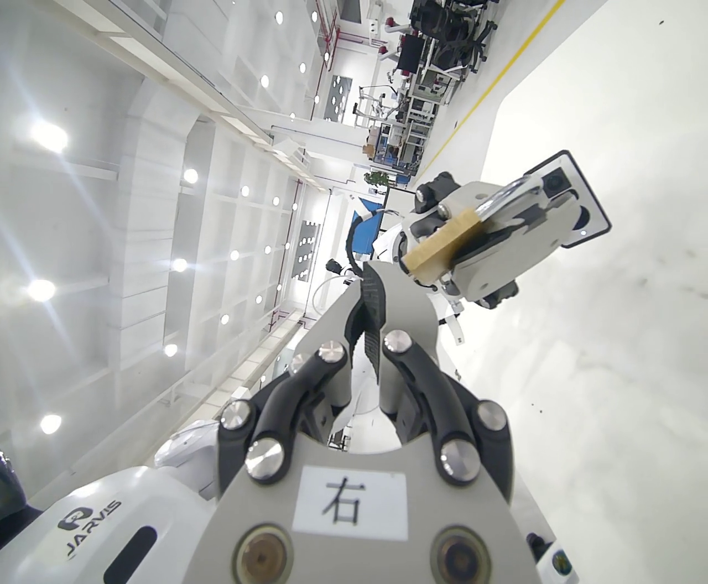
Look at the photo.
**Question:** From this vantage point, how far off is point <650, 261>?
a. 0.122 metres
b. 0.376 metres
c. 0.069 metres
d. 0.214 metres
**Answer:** d

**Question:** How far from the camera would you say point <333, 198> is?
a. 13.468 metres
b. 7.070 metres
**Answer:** b

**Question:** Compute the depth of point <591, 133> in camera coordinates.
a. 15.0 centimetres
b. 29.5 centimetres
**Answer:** b

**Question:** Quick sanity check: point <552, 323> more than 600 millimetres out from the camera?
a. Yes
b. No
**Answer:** b

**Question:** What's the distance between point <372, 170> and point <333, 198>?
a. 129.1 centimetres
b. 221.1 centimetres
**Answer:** a

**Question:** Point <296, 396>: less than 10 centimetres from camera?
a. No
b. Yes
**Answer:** b

